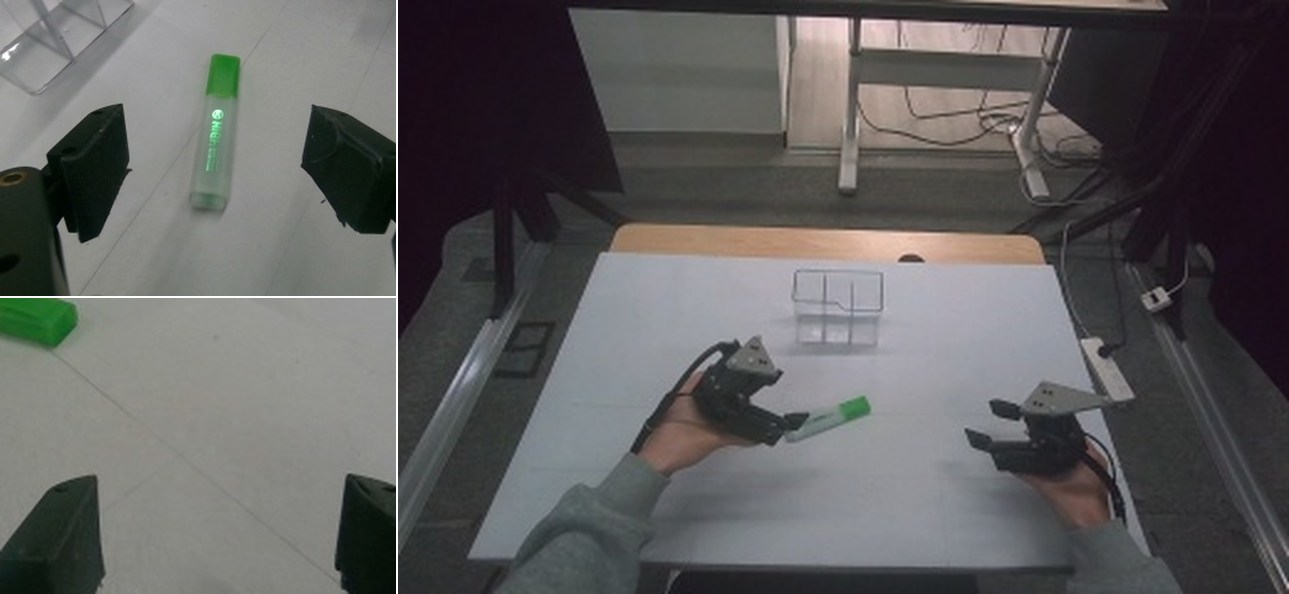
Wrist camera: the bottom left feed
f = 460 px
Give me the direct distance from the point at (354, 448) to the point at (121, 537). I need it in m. Somewhere around 0.098 meters.
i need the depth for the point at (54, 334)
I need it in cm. Maybe 22.0 centimeters.
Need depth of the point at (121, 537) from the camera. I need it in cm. Depth: 15.8 centimeters.
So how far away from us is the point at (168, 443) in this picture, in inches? That's 7.3 inches.
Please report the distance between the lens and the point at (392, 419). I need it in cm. Maybe 19.7 centimeters.
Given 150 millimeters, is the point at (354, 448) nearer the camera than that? no
